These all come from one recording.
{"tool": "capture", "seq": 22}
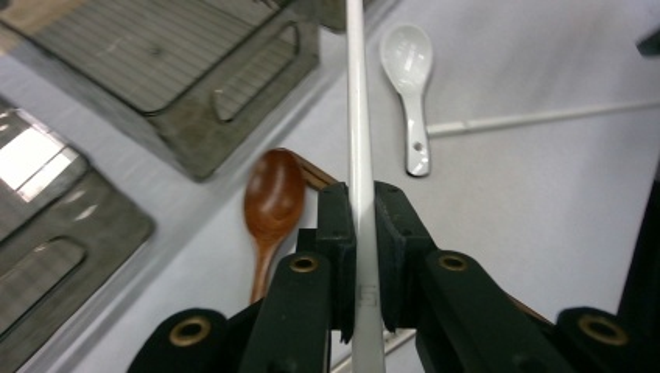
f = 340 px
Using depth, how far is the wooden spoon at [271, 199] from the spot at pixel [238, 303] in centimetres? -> Approximately 7 cm
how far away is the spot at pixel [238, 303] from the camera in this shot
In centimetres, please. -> Approximately 20 cm
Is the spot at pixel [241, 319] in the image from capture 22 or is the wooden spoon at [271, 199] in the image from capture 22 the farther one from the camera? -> The wooden spoon at [271, 199] in the image from capture 22
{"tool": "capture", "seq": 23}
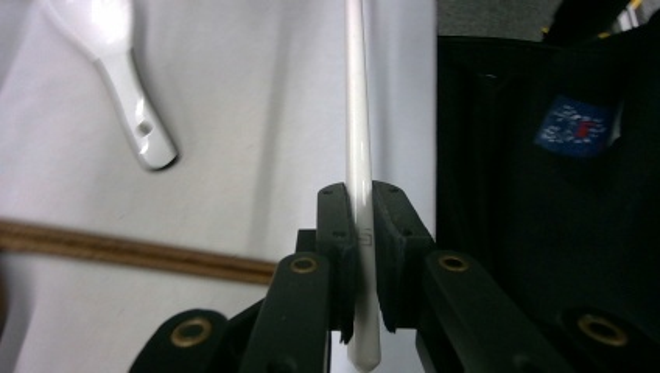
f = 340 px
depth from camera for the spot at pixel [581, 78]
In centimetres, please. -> Approximately 24 cm
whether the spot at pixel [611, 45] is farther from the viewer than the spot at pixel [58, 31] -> Yes
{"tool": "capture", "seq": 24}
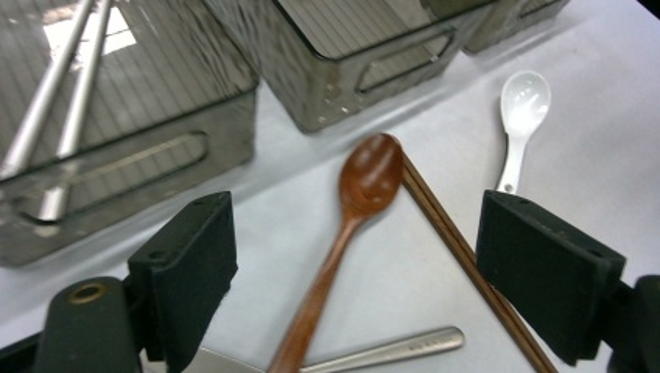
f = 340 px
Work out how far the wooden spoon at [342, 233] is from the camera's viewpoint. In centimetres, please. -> Approximately 21 cm
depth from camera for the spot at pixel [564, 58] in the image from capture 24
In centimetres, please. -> Approximately 34 cm
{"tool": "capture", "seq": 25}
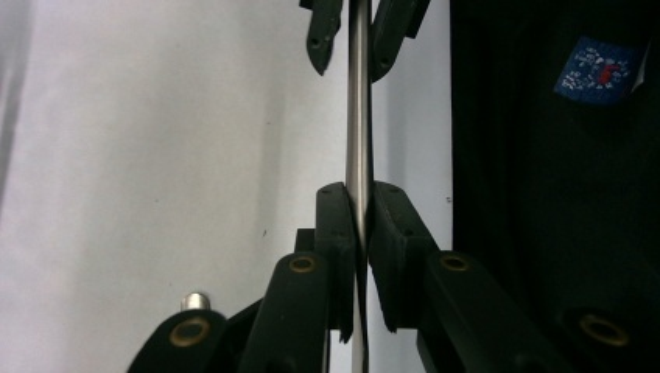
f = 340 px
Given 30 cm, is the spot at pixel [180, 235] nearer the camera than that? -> Yes
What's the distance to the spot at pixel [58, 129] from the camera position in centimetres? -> Approximately 18 cm
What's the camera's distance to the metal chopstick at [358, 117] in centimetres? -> Approximately 9 cm
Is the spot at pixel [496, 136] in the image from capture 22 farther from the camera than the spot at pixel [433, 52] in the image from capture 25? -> Yes
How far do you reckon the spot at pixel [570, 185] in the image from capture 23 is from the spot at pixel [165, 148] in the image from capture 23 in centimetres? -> Approximately 23 cm
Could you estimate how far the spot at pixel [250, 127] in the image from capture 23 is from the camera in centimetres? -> Approximately 18 cm
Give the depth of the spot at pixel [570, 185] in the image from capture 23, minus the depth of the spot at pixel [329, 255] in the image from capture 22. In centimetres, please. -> 12 cm
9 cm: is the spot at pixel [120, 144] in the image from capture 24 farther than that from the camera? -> Yes
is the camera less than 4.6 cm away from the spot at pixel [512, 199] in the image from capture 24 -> No
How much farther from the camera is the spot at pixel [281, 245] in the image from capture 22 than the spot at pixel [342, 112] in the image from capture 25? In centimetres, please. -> 3 cm
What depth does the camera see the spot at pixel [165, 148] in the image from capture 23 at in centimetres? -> Approximately 17 cm
